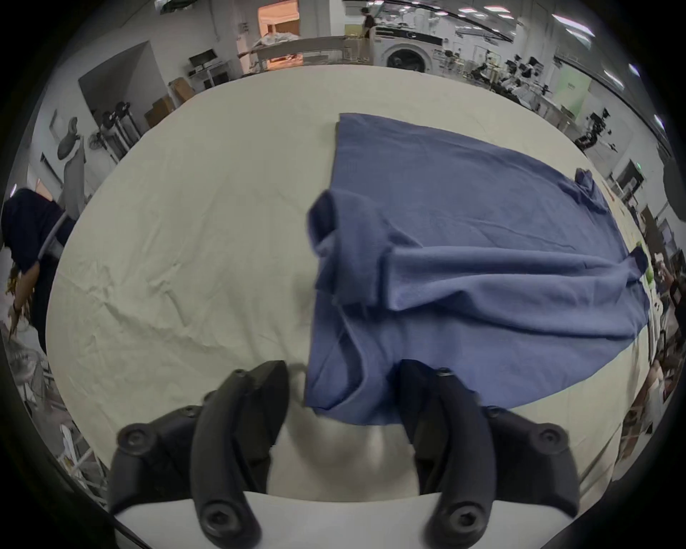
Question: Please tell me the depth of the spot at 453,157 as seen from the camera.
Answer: 182 millimeters.

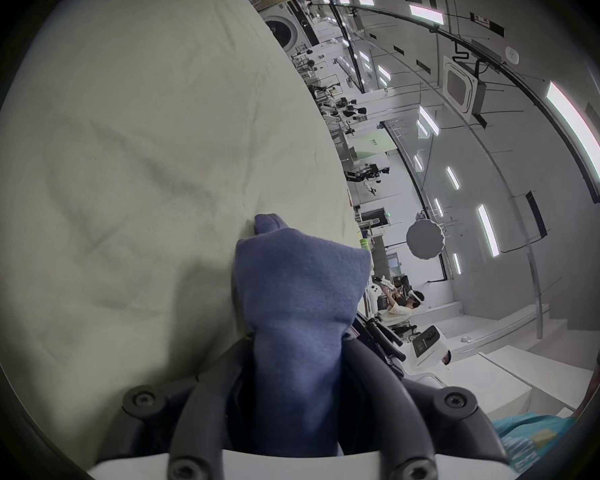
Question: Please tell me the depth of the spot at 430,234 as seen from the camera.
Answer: 3288 millimeters.

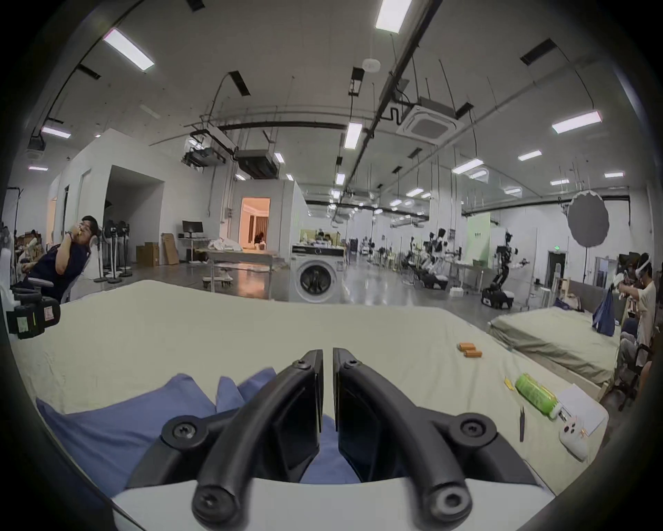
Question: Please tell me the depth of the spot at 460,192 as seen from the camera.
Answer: 6151 millimeters.

